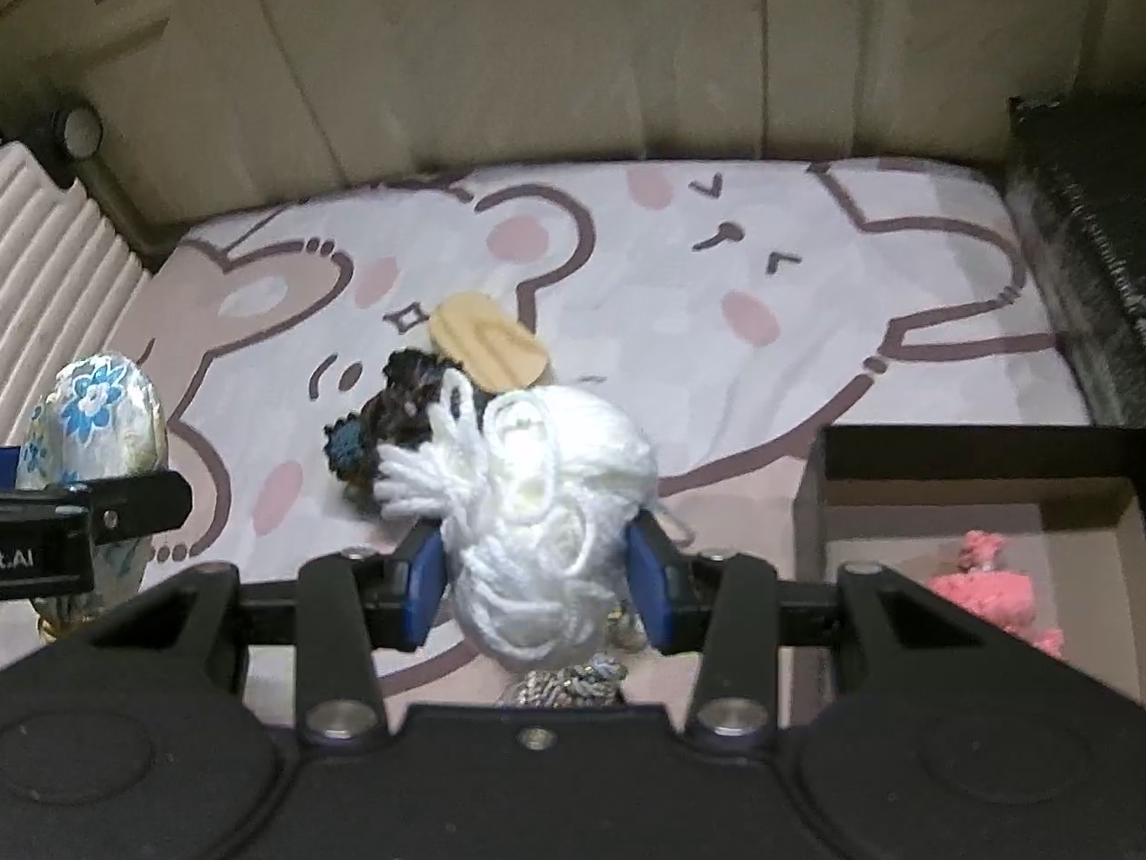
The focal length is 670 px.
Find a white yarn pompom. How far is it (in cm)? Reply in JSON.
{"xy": [536, 498], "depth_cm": 12.6}
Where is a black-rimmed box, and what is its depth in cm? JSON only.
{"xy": [1094, 514], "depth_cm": 25.8}
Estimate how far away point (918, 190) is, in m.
0.423
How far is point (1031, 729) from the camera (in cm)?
4.4
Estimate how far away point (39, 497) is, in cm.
12.3
